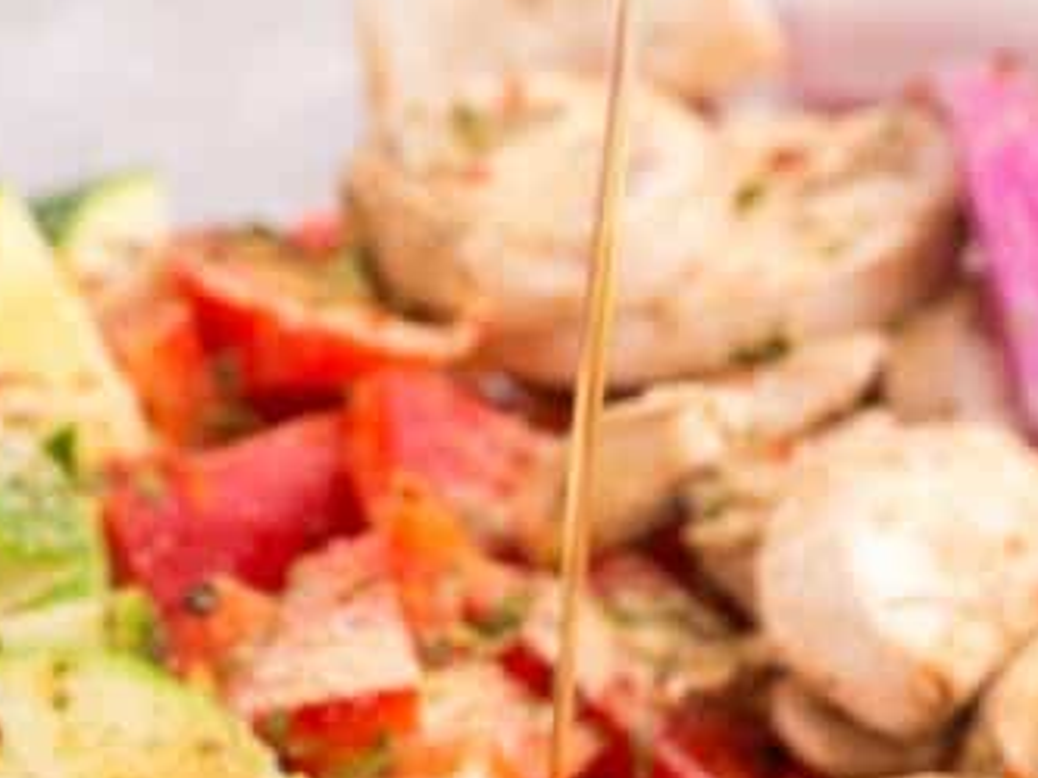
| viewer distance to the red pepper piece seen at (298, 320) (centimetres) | 53.0 |
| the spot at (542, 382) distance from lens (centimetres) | 53.9 |
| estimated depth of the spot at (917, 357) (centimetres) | 53.6 |
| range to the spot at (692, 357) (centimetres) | 53.3 |
